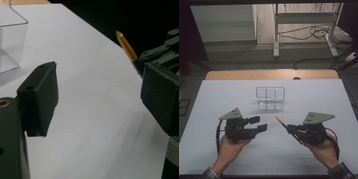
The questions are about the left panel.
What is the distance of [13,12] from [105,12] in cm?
99.7

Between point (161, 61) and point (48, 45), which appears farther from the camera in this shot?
point (48, 45)

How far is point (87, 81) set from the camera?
0.34 meters

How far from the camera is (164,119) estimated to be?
0.276ft

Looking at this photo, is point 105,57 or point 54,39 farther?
point 105,57

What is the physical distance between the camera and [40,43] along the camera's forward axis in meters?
0.36

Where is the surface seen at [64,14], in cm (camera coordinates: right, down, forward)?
(-8.1, -24.3, 52.4)

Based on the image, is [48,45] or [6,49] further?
[48,45]

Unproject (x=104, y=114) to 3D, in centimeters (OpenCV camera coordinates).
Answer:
(2.8, 4.6, 29.7)

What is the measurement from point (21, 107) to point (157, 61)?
0.14m

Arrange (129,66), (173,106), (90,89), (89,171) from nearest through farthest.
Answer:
(173,106) → (89,171) → (90,89) → (129,66)

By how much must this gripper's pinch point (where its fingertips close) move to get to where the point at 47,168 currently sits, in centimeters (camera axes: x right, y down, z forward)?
(-5.6, 10.0, 8.6)

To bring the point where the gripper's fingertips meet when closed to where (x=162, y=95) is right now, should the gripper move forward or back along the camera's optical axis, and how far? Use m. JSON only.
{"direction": "back", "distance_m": 0.022}

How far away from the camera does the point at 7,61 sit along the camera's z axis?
253mm

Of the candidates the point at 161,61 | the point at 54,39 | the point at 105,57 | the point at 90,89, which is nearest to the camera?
the point at 161,61

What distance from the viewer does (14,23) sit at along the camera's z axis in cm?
24.4

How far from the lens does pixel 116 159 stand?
24.1 centimetres

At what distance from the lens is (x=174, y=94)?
75 mm

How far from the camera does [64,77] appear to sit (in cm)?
31.9

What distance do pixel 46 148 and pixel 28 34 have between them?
0.878 feet

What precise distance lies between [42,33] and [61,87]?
0.18m

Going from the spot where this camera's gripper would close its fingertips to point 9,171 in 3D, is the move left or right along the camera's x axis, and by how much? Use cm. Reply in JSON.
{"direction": "left", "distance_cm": 2.9}

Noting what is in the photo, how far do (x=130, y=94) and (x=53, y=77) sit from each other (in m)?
0.29

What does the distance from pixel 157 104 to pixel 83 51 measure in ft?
1.14

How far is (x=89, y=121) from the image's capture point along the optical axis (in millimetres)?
270

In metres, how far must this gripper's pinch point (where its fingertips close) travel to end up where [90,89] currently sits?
0.22

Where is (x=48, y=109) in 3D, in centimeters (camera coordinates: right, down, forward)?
(-2.5, 1.2, 9.8)
